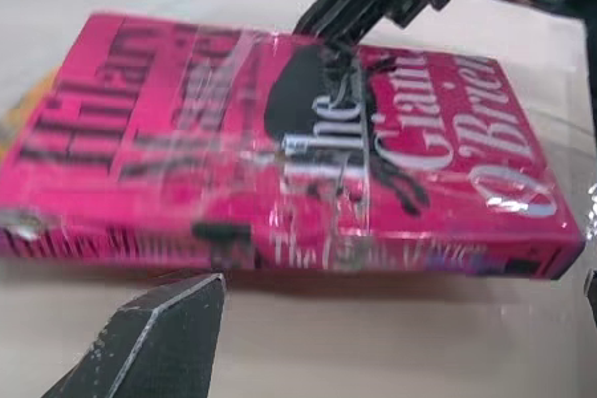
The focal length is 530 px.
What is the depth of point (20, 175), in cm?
18.7
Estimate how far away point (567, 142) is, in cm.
39.5
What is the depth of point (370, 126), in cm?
24.3
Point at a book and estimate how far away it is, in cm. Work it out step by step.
Position in the image: (183, 145)
Edge pixels: (20, 133), (549, 170)
Apparent size = sqrt((549 - 20)**2 + (170 - 133)**2) = 530 px
True size ~ 22.2 cm
Depth = focal length * true size / apparent size = 530 * 22.2 / 530 = 22.2 cm
